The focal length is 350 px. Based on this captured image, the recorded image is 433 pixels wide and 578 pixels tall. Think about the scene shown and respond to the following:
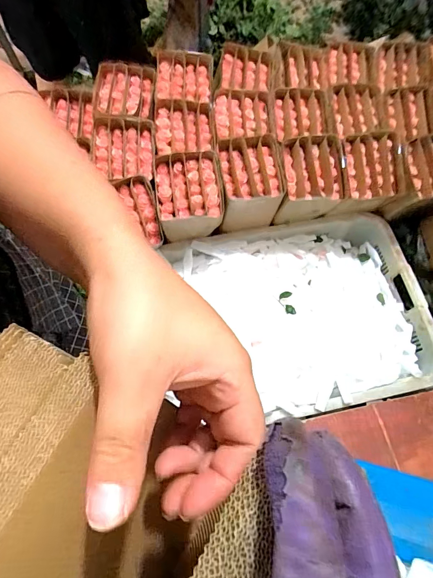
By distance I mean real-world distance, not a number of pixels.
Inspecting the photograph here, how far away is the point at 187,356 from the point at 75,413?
54mm

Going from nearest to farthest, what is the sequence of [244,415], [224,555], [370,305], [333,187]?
[224,555], [244,415], [333,187], [370,305]

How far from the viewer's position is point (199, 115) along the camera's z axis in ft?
2.855

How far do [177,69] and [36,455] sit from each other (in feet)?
3.347

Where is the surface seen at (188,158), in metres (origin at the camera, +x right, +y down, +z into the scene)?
(-0.064, -0.300, 0.797)

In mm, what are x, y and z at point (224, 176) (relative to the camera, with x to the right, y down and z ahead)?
(19, -264, 815)

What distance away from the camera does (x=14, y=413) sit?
146mm

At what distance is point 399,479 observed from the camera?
0.292 metres

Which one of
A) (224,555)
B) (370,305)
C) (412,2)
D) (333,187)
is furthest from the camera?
(412,2)

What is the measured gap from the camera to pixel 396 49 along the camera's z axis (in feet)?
3.206

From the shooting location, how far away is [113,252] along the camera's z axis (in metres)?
0.153

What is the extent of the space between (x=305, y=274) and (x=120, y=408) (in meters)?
0.831

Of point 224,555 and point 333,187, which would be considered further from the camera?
point 333,187

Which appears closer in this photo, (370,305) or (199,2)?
(370,305)

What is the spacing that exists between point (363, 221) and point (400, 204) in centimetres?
10.3

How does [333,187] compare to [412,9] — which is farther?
[412,9]

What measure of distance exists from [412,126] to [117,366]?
106.6 centimetres

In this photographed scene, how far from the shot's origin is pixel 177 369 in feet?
0.462

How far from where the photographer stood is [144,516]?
0.204 m

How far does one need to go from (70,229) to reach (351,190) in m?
0.801

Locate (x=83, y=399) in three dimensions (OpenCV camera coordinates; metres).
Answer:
(-0.057, 0.047, 0.149)

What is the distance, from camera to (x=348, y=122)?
912 mm

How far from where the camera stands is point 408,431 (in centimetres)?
33.3
